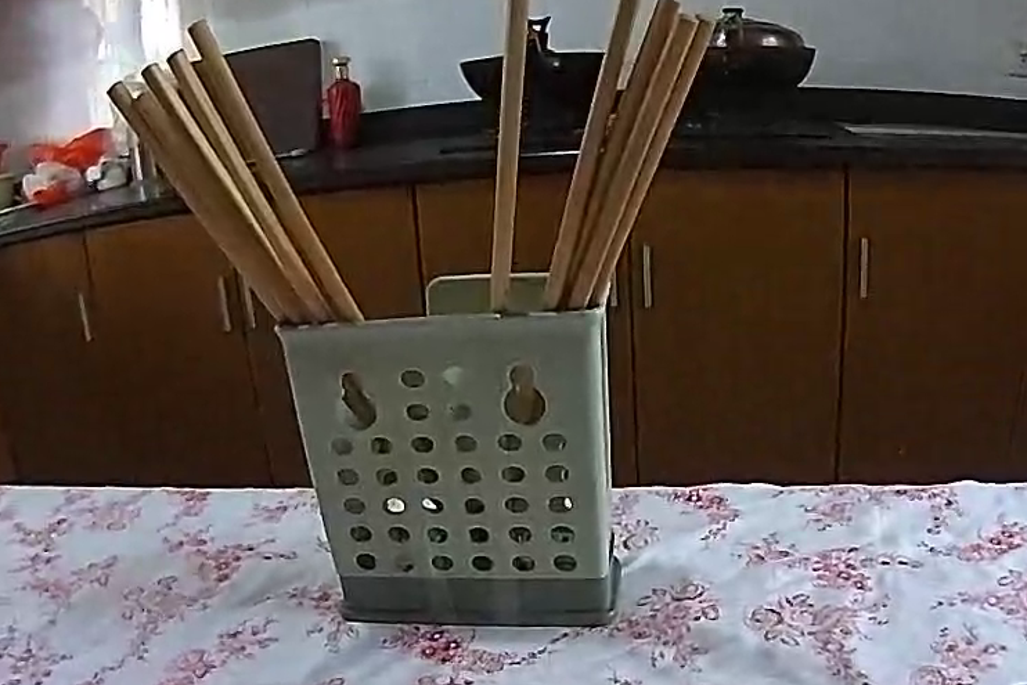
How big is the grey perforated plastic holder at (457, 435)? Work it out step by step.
Actual size ~ 15.4 cm
Opposite edges: (439, 279), (458, 623)
Apparent size = sqrt((458 - 439)**2 + (623 - 279)**2) = 345 px
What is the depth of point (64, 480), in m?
1.701
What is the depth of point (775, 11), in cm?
175.8
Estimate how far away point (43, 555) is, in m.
0.428
